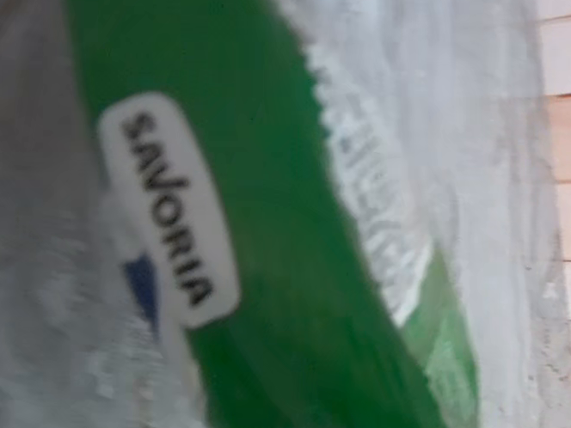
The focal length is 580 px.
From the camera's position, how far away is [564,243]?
0.465 metres

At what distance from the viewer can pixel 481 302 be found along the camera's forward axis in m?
0.324

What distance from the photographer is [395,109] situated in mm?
252

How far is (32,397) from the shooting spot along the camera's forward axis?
13.9cm

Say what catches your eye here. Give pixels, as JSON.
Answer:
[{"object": "green packet", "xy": [284, 347]}]

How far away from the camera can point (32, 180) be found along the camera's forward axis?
142 mm

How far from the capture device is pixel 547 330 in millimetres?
433

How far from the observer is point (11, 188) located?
0.457 ft

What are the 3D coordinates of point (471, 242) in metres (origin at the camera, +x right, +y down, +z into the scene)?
(0.102, 0.014, 0.313)

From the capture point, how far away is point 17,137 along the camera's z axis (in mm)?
141
